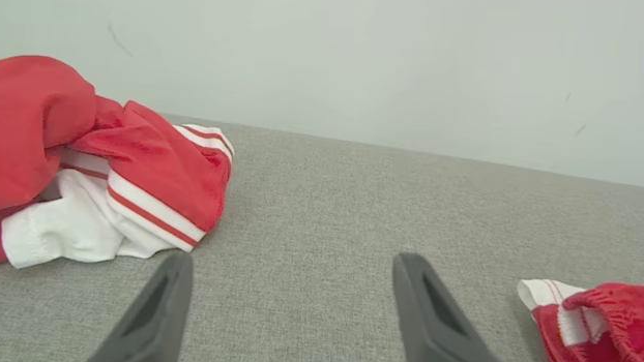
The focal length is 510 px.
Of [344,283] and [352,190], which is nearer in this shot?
[344,283]

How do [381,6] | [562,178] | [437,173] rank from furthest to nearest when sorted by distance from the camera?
[381,6]
[562,178]
[437,173]

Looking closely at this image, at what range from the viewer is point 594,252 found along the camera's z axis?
12.99 inches

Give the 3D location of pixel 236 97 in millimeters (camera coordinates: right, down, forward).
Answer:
(-102, -98, 599)

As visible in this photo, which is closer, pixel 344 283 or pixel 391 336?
pixel 391 336

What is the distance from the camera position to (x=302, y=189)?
0.339m

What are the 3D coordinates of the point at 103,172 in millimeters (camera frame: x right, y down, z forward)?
(-115, -5, 259)

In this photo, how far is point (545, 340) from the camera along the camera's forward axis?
233mm

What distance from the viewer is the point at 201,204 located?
0.262 m

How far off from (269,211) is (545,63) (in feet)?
1.371

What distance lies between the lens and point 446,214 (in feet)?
1.119

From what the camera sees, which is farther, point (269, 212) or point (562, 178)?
point (562, 178)

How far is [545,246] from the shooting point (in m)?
0.325

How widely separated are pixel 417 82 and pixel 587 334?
0.409 metres

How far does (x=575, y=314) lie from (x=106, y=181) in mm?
236

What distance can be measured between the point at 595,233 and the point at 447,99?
28.2cm

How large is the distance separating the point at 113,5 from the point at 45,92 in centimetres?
35.7

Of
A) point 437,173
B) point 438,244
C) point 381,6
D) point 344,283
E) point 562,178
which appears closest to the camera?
point 344,283

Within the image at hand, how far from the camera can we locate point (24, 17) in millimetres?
555

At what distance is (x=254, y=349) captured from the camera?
8.49 inches

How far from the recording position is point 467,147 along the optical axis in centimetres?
62.9

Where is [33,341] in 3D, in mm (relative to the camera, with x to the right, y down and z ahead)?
(-122, 68, 201)

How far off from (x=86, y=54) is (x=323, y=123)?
0.939 feet
